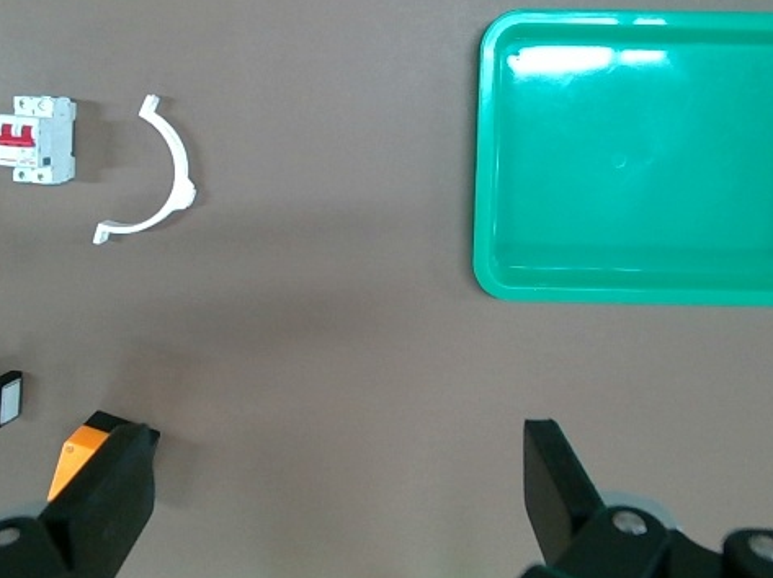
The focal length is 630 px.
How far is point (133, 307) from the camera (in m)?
0.629
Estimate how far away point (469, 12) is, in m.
0.580
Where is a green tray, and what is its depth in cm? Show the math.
Position in the image: (664, 151)
Endpoints: (663, 303), (669, 14)
Apparent span = √((669 - 663)² + (303 - 14)²) = 289 px
Actual span ≈ 26.1 cm
Depth = focal length × actual span / apparent span = 630 × 26.1 / 289 = 56.9 cm
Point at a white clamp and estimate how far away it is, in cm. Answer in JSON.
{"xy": [182, 196], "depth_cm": 59.3}
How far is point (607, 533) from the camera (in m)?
0.102
